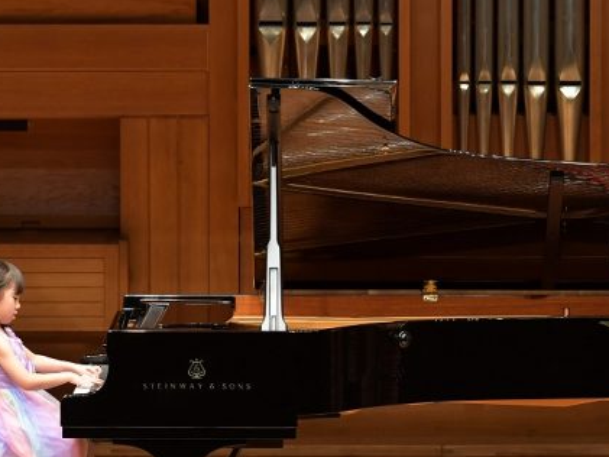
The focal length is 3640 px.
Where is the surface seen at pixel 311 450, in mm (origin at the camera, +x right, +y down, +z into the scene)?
(28, 852, 13949)

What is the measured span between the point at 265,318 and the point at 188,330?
0.21 meters

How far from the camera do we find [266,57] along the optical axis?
13635mm

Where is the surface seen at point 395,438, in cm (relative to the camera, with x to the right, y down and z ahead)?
(35, 82, 1407)

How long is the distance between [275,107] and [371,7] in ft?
14.6

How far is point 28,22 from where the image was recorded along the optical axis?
13.9 m

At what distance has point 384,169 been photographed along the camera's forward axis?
10564mm

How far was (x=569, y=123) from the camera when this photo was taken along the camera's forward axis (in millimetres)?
13733

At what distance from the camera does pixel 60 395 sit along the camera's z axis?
47.8 ft

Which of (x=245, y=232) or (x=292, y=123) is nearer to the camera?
(x=292, y=123)

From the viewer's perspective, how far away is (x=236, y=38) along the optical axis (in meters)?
13.9

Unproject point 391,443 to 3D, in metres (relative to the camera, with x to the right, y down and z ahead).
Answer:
(0.34, 0.83, 14.05)

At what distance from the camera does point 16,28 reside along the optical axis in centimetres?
1375

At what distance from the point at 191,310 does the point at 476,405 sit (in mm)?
1184

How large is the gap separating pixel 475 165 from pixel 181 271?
3583mm

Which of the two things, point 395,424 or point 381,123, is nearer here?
point 381,123

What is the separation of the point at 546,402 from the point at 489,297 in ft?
5.45

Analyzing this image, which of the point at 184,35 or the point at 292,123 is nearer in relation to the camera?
the point at 292,123

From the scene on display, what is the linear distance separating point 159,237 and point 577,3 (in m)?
1.84

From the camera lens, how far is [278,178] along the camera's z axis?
9.47 m

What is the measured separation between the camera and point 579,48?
1374 cm
